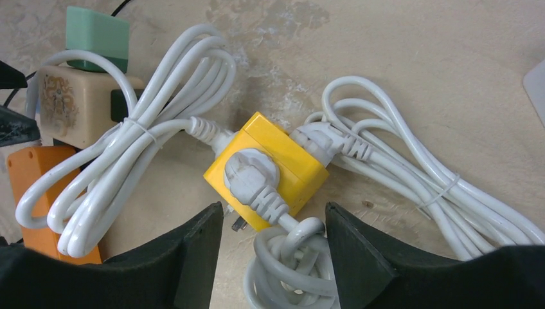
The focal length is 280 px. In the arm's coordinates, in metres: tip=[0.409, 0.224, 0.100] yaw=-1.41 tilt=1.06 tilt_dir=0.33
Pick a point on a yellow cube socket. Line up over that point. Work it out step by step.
Yellow cube socket: at (303, 173)
Spot straight below the gripper: (273, 207)
Offset right in the image ≈ 0.012 m
Offset up in the image ≈ 0.021 m
Image right, in the arm's axes = (cos(yaw), sin(yaw)) = (cos(-1.41), sin(-1.41)) = (0.160, -0.987)
Image up, in the arm's axes = (-sin(yaw), cos(yaw)) = (0.987, 0.160)
Move = offset right * image right + offset up * image up = 0.012 * (0.160, -0.987) + 0.021 * (0.987, 0.160) = (0.023, -0.008) m
New position = tip + move = (0.409, 0.224) + (0.023, -0.008) = (0.432, 0.216) m
Length of the move = sqrt(0.023^2 + (-0.008)^2) = 0.024 m
Lined up before moving (within 0.02 m)? 0.024 >= 0.02, so no
